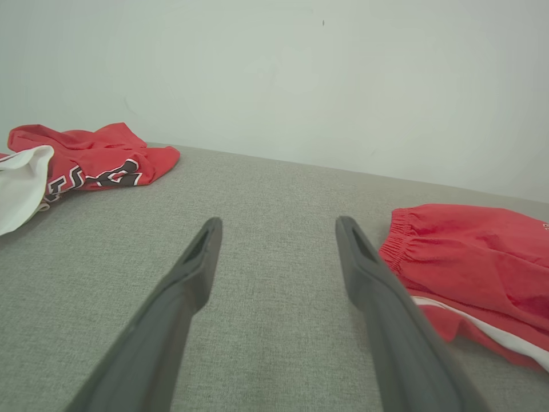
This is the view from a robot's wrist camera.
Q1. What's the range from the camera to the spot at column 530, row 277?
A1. 0.212 metres from the camera.

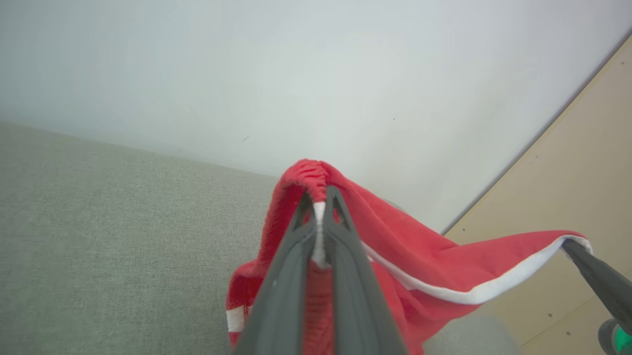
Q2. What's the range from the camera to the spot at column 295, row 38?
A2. 0.487 metres from the camera.

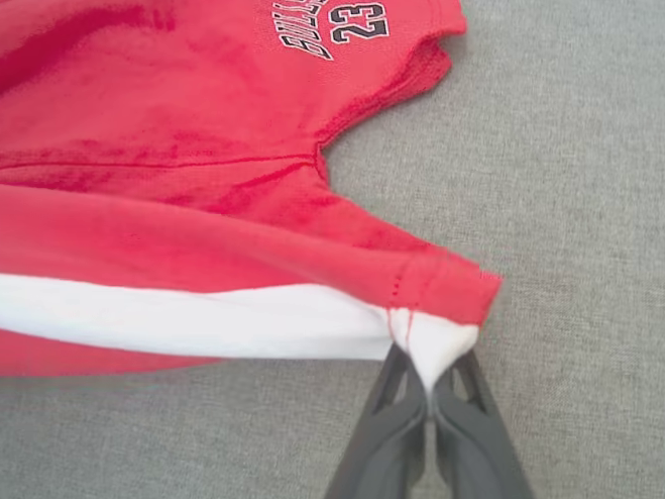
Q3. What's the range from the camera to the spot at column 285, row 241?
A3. 0.157 metres from the camera.

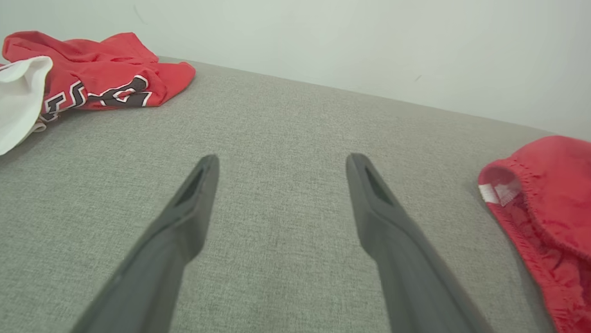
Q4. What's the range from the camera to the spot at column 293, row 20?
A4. 0.604 metres from the camera.

